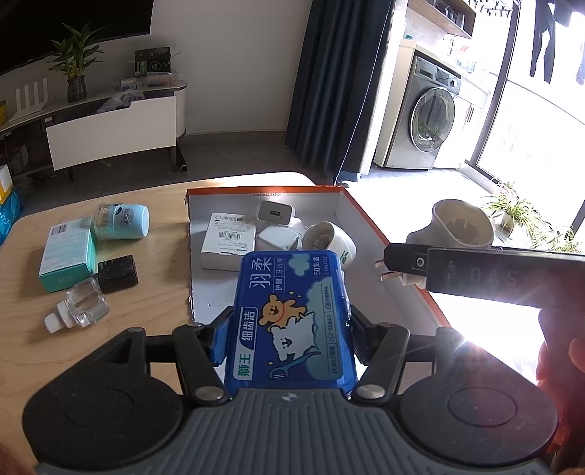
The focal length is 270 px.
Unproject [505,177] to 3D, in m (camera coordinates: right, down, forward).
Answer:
(1.982, -0.676, 1.909)

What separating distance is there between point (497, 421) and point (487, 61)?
9.723ft

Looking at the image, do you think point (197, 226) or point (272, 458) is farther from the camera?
point (197, 226)

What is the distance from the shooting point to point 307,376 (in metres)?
0.10

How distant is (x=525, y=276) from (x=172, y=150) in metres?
1.36

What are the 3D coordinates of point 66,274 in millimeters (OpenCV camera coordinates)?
(-246, 26, 223)

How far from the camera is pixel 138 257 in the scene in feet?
0.96

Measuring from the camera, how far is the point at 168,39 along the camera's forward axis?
3.263ft

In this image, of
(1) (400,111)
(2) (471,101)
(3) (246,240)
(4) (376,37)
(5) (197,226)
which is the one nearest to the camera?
(3) (246,240)

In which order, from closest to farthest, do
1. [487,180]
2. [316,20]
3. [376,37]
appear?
[376,37] < [316,20] < [487,180]

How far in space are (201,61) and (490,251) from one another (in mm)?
1598

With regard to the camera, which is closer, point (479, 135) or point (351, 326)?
point (351, 326)

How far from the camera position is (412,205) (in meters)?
1.39

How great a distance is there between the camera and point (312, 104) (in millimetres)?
1276

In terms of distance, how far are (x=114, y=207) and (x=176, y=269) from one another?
11.7 centimetres

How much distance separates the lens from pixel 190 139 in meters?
1.46

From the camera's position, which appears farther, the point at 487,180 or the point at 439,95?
the point at 487,180

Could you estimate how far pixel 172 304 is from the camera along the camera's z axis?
0.25 meters

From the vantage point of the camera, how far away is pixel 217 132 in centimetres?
152.2

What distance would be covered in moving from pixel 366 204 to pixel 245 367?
4.162 feet

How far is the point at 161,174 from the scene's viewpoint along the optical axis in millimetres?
1203

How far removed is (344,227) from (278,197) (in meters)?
0.11

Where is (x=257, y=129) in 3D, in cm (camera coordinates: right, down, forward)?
(-21.8, -77.2, 161.8)
